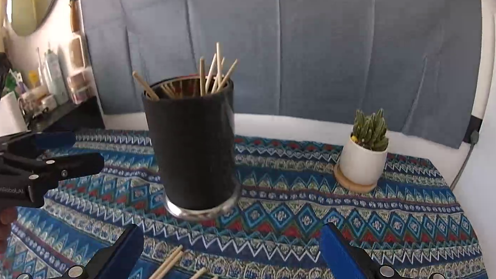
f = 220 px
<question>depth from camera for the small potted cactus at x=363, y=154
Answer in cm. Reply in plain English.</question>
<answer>Looking through the camera, the small potted cactus at x=363, y=154 is about 27.3 cm away.</answer>
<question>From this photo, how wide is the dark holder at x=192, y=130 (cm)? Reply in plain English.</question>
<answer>A grasp on the dark holder at x=192, y=130 requires a jaw opening of about 9.5 cm.</answer>
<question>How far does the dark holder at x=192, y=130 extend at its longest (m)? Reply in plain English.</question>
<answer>The span of the dark holder at x=192, y=130 along its longest direction is 0.195 m.</answer>
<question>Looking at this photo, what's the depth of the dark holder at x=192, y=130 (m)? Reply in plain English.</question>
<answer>Seen from the camera, the dark holder at x=192, y=130 lies at a depth of 0.215 m.</answer>
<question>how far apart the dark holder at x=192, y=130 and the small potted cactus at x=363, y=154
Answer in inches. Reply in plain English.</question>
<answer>Measured in 3D, the distance from the dark holder at x=192, y=130 to the small potted cactus at x=363, y=154 is 9.5 in.</answer>
